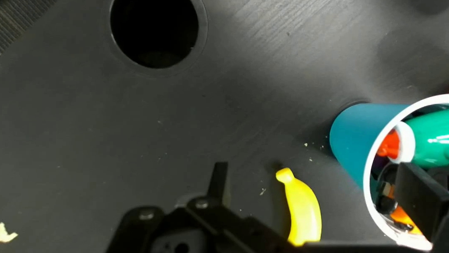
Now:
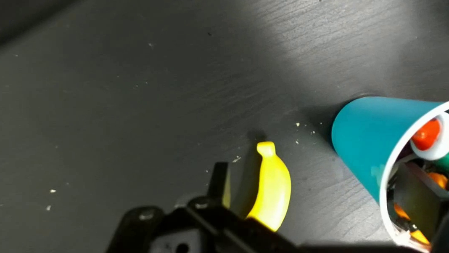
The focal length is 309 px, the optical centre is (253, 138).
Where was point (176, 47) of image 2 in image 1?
[180, 116]
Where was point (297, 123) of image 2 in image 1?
[305, 144]
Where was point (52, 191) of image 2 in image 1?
out of view
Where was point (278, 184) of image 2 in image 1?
[306, 203]
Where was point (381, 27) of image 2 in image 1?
[350, 37]
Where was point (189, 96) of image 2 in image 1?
[204, 152]
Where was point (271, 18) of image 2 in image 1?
[252, 64]
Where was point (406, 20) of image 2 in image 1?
[372, 22]
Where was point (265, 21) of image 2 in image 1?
[248, 68]
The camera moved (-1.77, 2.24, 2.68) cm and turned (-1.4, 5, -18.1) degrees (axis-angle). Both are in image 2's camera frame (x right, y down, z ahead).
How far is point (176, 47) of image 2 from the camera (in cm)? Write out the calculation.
Match in image 1: (180, 116)
Lens distortion: small
With the camera's turn undone = (180, 116) rotated by (1.4, -5, 18.1) degrees = (163, 81)
Parallax in y = 81 − 47 = 34 px
Pixels from centre = 81 − 138 = -57 px
Depth = (focal length × move down − pixels from centre × move ahead) ÷ parallax = (309 × 2.24 − (-57) × 2.68) ÷ 34 = (692.16 − (-152.76)) ÷ 34 = 844.92 ÷ 34 = 24.9 cm
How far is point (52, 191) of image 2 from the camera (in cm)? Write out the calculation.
Match in image 1: out of view, so can't triangulate
Estimated depth ≈ 27.2 cm
